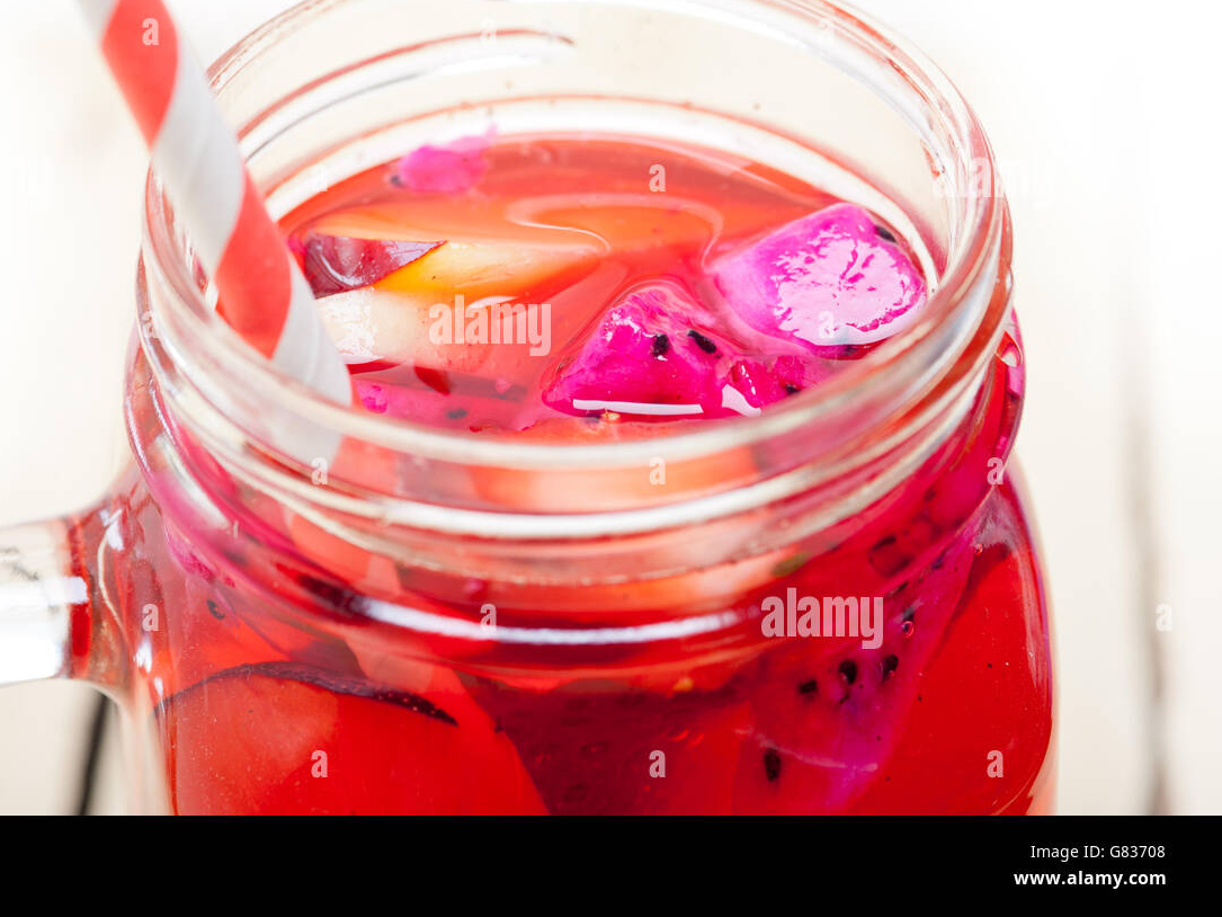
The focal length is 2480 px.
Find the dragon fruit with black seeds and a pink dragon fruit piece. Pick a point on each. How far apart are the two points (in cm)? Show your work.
Dragon fruit with black seeds: at (824, 282), depth ~ 22.4 cm
Pink dragon fruit piece: at (667, 365), depth ~ 21.5 cm
Difference across the image ~ 1.7 cm
Depth difference = 22.4 - 21.5 = 0.9 cm
Distance = sqrt(difference across the image**2 + depth difference**2) = sqrt(1.7**2 + 0.9**2) = 1.9 cm
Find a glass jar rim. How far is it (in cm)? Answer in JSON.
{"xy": [720, 436], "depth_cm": 18.7}
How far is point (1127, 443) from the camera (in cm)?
29.9
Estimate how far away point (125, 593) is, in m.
0.220
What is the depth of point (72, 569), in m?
0.218
